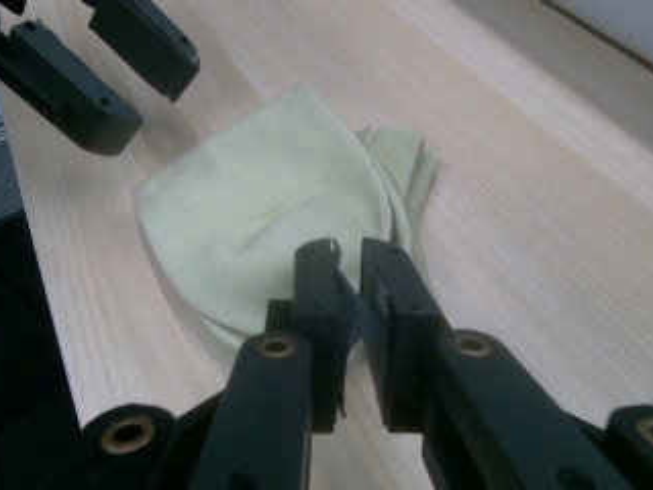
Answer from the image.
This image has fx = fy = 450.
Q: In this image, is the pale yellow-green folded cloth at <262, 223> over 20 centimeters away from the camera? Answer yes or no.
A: No
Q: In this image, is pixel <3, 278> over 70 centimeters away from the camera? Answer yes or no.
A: No
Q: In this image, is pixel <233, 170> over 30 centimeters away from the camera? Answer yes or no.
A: No
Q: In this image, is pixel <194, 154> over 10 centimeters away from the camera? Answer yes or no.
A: Yes
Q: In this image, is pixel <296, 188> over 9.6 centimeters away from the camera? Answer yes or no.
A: Yes
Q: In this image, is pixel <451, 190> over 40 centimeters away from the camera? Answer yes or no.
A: No
